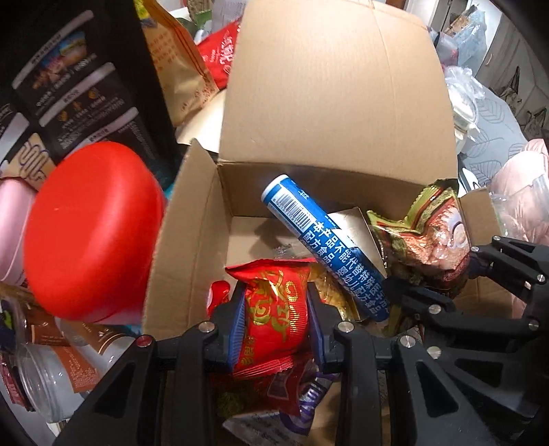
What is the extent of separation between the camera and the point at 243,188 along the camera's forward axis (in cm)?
17.7

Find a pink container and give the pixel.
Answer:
(10,233)

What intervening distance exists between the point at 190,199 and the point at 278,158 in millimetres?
71

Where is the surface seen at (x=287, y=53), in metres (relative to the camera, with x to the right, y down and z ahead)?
(0.012, -0.150, 0.130)

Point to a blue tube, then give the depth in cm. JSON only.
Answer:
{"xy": [322, 247], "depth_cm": 13.7}

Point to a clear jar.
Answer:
(51, 370)

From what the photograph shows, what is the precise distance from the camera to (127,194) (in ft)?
0.233

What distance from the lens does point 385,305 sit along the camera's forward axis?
0.422 feet

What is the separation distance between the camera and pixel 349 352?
0.203 feet

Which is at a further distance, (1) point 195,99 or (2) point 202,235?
(1) point 195,99

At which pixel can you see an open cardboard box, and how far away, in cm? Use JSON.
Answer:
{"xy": [192, 247], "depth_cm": 12.0}

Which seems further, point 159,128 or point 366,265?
point 159,128

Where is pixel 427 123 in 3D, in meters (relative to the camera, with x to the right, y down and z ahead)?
(0.147, -0.103, 0.140)

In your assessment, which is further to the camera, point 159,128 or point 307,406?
point 159,128

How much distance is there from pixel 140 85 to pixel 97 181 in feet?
0.334

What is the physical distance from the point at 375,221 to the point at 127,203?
0.384ft

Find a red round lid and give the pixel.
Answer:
(89, 233)

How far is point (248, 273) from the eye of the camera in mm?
101

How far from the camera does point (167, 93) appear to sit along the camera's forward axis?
14.8 cm

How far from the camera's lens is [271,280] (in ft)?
0.319

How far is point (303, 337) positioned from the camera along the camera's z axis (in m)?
0.092

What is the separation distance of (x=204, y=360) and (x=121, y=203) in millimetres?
68
